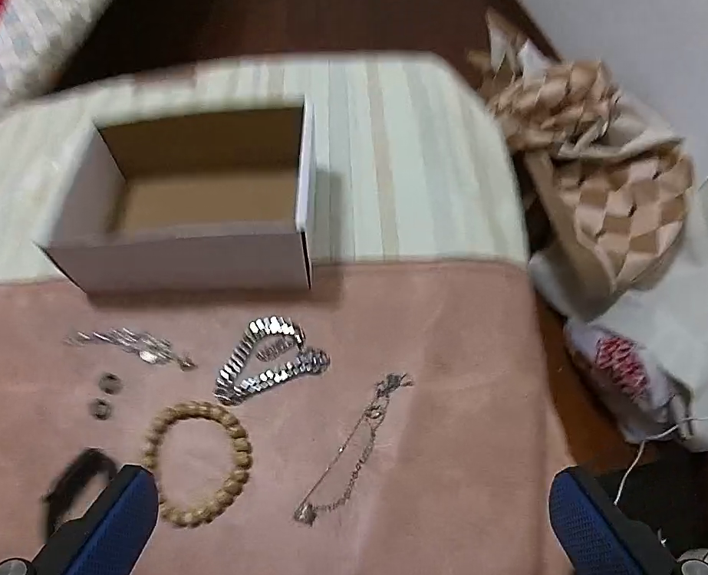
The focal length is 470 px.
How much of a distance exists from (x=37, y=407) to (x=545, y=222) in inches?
29.27

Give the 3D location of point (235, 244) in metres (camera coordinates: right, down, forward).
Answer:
(-0.070, -0.026, 0.273)

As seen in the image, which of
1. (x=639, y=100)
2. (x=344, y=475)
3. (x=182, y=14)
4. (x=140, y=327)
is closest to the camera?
(x=344, y=475)

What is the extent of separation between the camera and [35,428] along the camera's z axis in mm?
266

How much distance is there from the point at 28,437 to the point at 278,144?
11.24 inches

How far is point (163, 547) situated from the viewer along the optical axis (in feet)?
0.768

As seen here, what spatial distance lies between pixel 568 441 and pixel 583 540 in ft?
2.291

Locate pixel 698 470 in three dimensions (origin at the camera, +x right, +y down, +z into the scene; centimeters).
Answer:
(61.6, 30.6, 62.9)

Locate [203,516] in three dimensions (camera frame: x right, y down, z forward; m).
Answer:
(-0.088, 0.131, 0.241)

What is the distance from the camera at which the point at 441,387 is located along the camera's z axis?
28.7cm

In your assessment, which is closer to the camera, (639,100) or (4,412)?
(4,412)

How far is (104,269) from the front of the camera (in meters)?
0.287

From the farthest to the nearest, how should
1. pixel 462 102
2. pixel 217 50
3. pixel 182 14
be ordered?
pixel 182 14
pixel 217 50
pixel 462 102

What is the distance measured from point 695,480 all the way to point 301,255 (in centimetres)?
79.8

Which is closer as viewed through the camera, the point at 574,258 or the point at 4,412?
the point at 4,412

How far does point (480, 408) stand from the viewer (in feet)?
0.921

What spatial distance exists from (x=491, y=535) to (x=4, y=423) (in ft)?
1.125

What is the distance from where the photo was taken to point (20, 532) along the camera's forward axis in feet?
0.748

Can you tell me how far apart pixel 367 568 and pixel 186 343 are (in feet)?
0.598

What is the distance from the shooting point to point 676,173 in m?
0.600

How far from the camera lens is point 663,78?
698 millimetres

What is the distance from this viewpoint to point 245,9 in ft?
4.355

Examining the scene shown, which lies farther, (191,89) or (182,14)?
(182,14)
